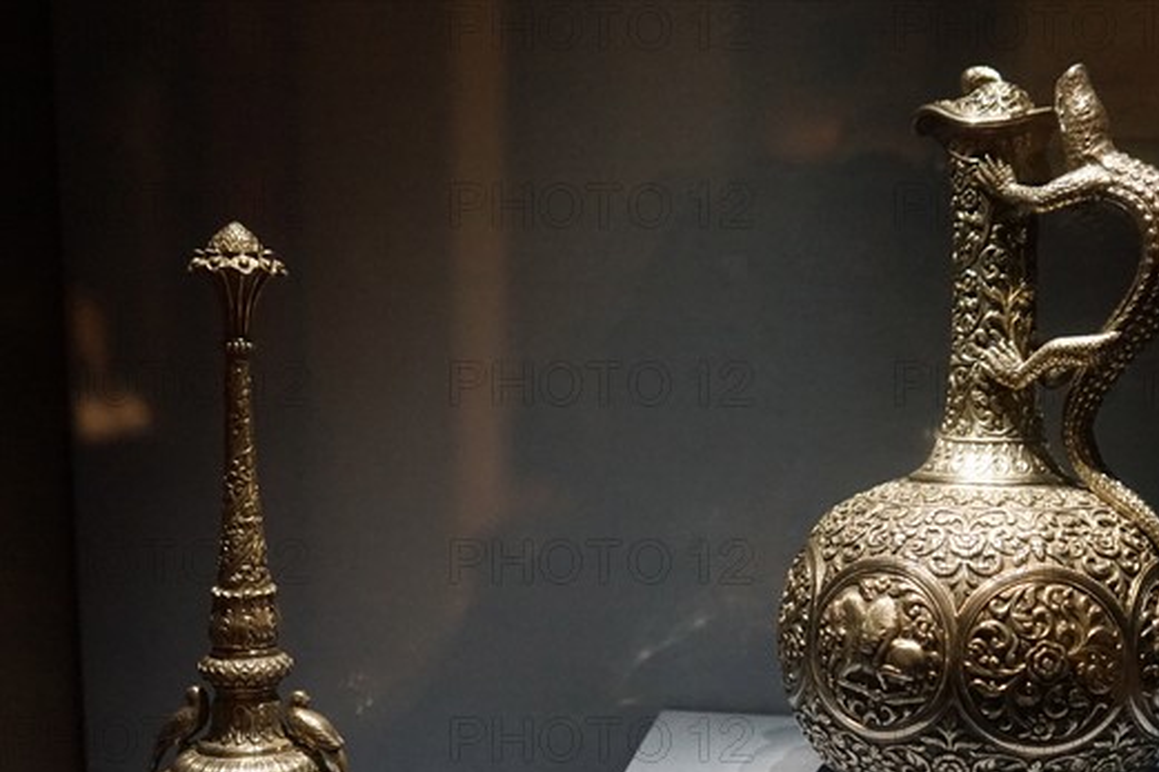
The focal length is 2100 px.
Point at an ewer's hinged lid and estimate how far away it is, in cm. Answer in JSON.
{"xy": [984, 107], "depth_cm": 71.3}
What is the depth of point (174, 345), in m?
0.875
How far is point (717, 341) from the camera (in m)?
0.845
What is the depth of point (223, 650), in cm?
75.1
